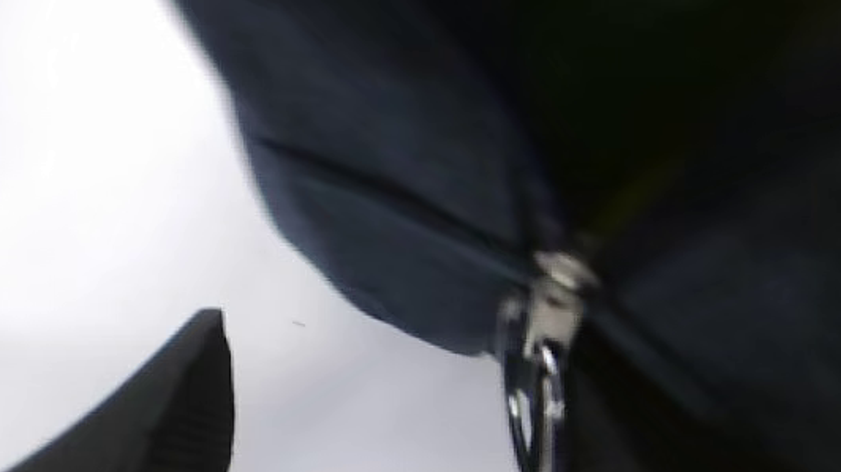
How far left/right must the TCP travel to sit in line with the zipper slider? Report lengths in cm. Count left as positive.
-2.4
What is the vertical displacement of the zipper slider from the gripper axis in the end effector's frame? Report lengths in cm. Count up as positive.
0.9
